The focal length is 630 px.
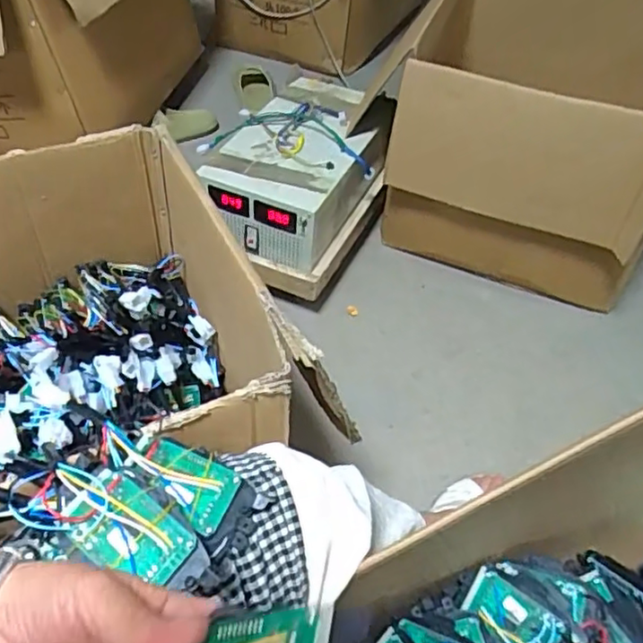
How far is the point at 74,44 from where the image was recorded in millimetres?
1023

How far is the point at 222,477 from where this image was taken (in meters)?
0.455

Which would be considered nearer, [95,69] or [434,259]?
[95,69]

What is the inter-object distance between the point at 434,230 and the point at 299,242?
0.269 metres

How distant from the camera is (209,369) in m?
0.789

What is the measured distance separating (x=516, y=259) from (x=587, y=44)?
0.650 metres

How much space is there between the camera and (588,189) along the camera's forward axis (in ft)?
2.894

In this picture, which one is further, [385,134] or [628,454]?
[385,134]

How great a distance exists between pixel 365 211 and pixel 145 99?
0.470 metres

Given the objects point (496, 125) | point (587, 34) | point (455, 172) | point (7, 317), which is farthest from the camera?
point (587, 34)

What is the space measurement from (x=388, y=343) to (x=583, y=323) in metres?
0.356

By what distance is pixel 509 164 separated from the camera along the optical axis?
0.955 meters

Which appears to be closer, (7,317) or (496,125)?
(7,317)

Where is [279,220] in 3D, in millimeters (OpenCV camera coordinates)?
(-69, -165, 1008)

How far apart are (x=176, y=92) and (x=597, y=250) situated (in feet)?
3.145

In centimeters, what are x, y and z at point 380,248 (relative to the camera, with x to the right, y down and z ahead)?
(11.5, -14.5, 125.2)

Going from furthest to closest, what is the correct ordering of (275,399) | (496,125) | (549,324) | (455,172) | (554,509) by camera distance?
(549,324), (455,172), (496,125), (554,509), (275,399)

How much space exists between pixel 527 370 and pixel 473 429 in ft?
0.510

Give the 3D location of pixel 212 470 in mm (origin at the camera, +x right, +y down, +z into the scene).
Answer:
(-79, 106, 456)

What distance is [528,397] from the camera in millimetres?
1073

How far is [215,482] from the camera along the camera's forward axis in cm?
45.1

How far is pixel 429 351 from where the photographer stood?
1121mm

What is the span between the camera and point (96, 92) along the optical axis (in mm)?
1099
